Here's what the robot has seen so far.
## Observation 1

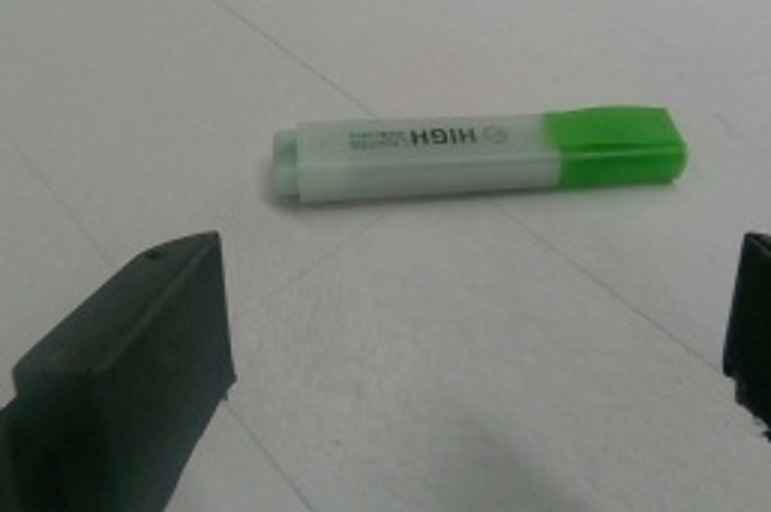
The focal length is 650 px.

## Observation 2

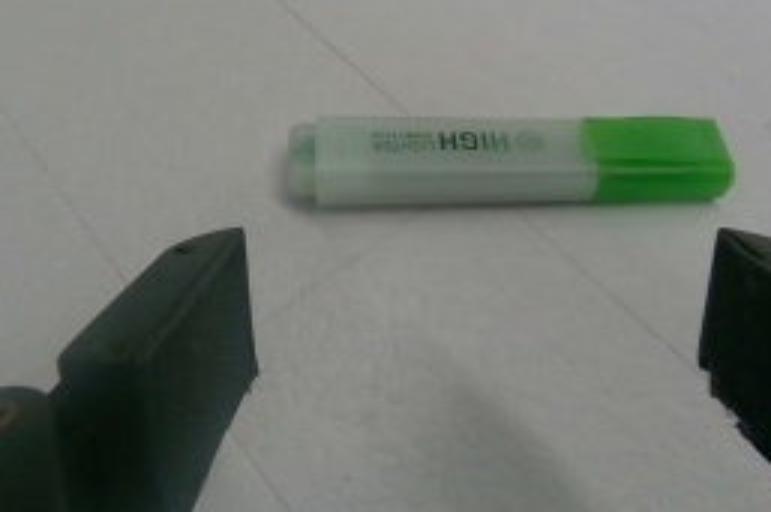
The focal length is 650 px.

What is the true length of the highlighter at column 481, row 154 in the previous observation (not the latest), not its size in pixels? It's about 12.1 cm long.
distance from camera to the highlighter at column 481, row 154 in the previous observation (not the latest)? Its depth is about 18.8 cm.
